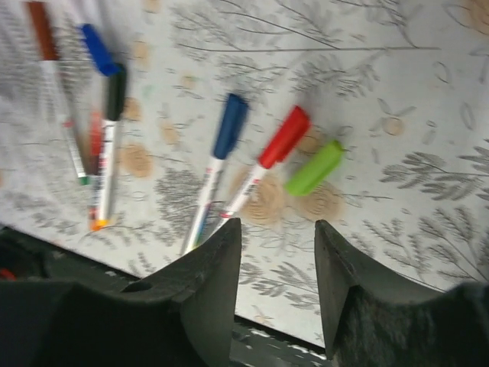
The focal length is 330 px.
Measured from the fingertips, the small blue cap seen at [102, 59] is 6.4in away.
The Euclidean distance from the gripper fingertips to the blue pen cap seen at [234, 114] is 3.3in.
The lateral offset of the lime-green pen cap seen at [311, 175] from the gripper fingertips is 0.8in to the right.
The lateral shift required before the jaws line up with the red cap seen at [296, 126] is 0.4in to the right.
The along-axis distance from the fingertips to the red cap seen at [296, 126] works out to 2.5in.
